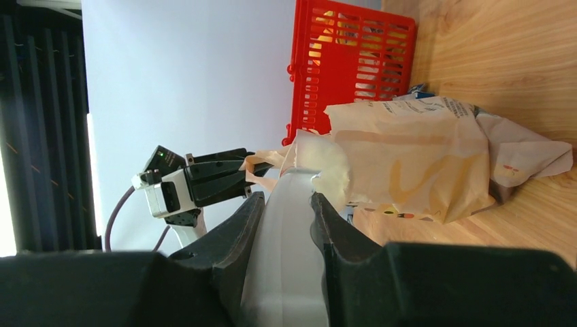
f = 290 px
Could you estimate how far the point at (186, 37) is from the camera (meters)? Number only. 0.932
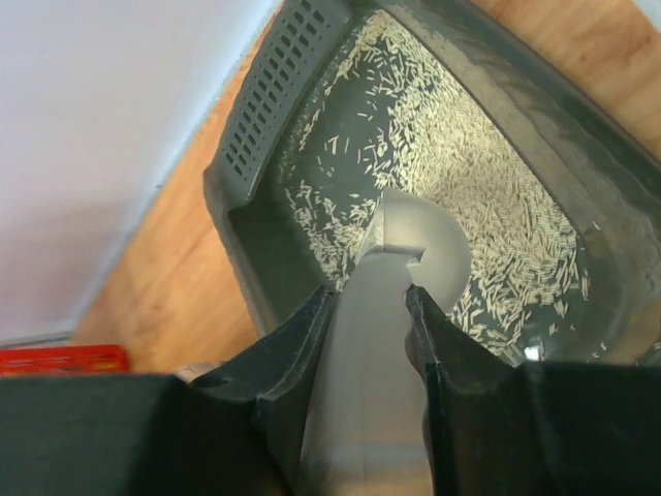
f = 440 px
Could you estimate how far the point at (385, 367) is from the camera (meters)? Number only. 0.110
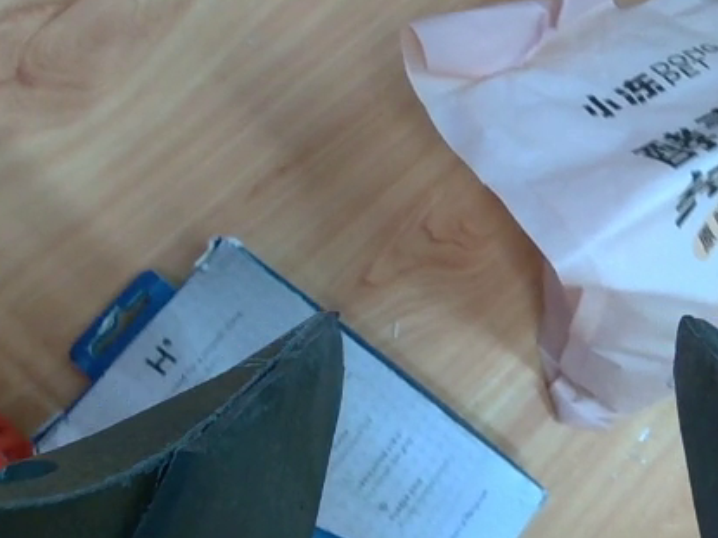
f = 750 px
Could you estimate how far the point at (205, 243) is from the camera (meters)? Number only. 0.376
